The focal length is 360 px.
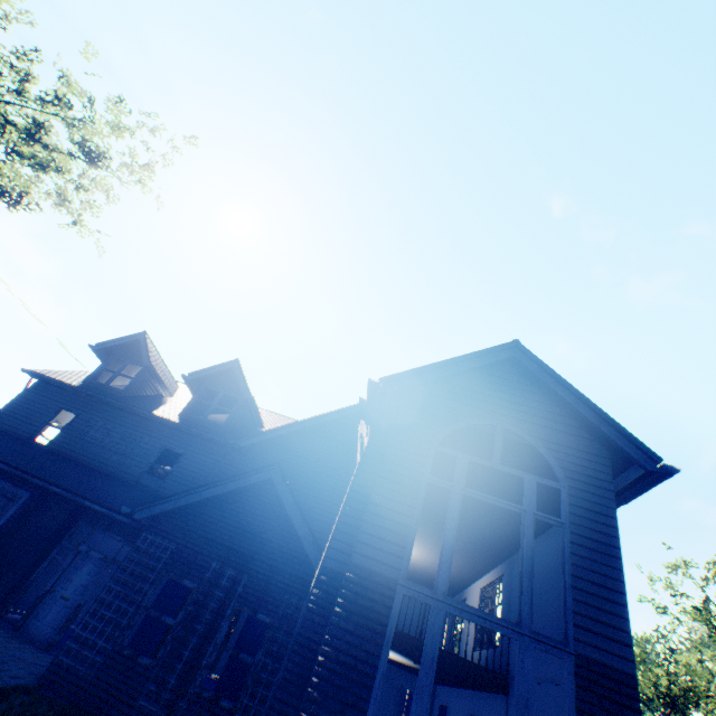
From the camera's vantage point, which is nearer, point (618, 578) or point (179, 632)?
point (618, 578)

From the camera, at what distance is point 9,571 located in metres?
10.8

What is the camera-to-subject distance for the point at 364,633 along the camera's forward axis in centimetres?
509

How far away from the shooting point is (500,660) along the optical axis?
971 centimetres

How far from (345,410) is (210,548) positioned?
21.9 ft

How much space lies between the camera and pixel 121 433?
13859mm

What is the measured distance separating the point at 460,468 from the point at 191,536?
23.5 ft

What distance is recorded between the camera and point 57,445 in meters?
13.5

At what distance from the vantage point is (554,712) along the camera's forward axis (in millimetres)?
7051

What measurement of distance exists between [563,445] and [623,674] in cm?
342

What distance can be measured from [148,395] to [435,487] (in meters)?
13.8

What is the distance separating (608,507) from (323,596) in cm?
526

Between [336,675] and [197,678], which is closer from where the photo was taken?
[336,675]

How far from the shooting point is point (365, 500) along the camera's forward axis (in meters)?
7.44

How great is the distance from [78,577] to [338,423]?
9327 millimetres

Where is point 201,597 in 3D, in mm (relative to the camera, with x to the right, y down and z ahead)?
(-3637, 5593, 8344)

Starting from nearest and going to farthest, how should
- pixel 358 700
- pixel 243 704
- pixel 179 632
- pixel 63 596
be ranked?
1. pixel 358 700
2. pixel 243 704
3. pixel 179 632
4. pixel 63 596

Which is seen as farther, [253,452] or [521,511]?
[253,452]

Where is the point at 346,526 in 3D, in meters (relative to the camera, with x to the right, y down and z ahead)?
(-0.23, 3.34, 7.11)

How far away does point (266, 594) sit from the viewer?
843 cm

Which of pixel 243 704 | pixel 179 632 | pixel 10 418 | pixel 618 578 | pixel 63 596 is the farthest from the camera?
pixel 10 418

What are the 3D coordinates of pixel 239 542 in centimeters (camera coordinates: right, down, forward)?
(-302, 471, 916)

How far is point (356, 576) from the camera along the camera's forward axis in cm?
555
